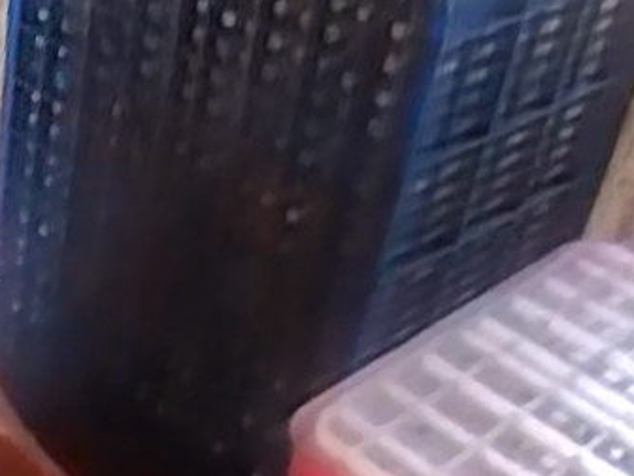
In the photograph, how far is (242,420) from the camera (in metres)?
1.03

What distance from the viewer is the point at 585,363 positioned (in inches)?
35.46

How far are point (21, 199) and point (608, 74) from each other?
1.449 ft

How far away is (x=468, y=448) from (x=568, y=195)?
0.32 meters

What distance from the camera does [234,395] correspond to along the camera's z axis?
1.02m

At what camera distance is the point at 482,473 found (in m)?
0.80

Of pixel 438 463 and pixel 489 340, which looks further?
pixel 489 340

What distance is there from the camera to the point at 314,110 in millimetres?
885

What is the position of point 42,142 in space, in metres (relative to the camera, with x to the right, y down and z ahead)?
(-0.203, -0.071, 1.050)

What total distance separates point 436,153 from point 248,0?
5.79 inches

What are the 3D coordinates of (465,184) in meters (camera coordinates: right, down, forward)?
(0.094, -0.034, 0.934)

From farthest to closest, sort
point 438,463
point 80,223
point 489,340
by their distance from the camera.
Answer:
1. point 80,223
2. point 489,340
3. point 438,463

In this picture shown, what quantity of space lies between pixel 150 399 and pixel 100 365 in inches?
1.97

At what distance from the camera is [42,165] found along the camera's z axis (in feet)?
3.48

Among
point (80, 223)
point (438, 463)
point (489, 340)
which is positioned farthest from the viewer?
point (80, 223)

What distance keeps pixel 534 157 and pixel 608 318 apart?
0.12 meters

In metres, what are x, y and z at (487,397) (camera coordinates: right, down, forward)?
(0.100, 0.094, 0.849)

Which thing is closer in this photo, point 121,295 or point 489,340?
point 489,340

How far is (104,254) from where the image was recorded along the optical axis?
3.504 ft

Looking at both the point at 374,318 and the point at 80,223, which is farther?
the point at 80,223

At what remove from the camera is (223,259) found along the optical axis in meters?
0.97

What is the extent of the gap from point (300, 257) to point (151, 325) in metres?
0.18

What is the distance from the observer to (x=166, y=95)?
0.97 meters
